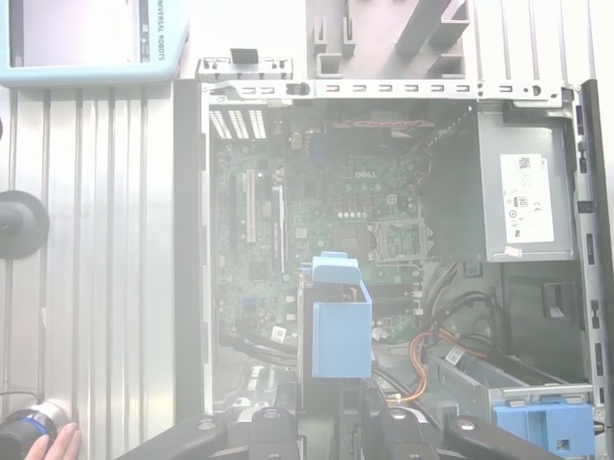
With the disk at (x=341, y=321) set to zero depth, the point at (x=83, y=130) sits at 34 cm.
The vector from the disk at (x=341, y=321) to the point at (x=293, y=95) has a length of 23 cm.
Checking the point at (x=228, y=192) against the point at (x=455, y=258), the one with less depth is the point at (x=455, y=258).
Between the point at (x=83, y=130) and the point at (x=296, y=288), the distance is 33 cm.
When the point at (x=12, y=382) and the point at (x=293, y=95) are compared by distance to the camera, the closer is the point at (x=293, y=95).
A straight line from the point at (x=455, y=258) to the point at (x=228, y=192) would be 26 cm long.
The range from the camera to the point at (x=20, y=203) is 45 cm.
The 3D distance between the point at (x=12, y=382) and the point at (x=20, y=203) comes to 21 cm.
